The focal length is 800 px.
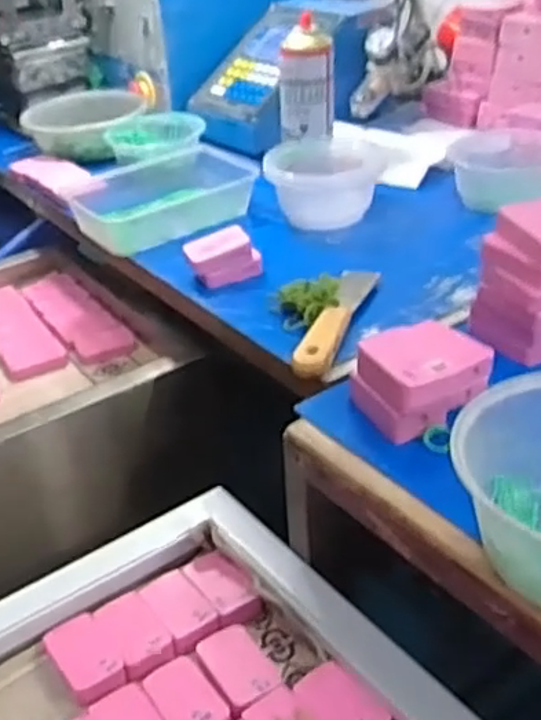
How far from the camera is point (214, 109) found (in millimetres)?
1183

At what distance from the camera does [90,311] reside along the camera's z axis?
3.391 feet

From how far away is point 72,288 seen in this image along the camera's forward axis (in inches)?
42.76

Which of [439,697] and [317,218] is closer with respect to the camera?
[439,697]

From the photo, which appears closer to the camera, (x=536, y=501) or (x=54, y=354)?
(x=536, y=501)

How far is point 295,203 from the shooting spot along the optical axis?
942 millimetres

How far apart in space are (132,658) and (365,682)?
192 mm

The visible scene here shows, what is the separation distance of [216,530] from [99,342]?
351 mm

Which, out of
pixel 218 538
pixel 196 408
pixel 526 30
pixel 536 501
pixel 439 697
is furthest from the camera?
pixel 526 30

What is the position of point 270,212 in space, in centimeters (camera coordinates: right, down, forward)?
(-0.3, -16.9, 96.9)

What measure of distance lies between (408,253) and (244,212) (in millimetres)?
209

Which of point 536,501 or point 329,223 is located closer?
point 536,501

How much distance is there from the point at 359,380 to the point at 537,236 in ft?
0.546

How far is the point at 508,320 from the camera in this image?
2.159 feet

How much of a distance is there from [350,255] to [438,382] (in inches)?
13.61

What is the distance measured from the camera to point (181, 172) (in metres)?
1.060

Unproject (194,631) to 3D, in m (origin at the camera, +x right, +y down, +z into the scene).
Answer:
(-0.065, 0.234, 0.659)

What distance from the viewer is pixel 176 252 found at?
87.4cm

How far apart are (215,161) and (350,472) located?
61.1 centimetres

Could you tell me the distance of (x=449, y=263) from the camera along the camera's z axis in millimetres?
863

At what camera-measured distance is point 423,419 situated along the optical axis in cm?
59.0

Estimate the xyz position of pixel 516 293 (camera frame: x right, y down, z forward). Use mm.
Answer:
(189, -48, 646)

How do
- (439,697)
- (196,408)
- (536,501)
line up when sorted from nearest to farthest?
(536,501)
(439,697)
(196,408)
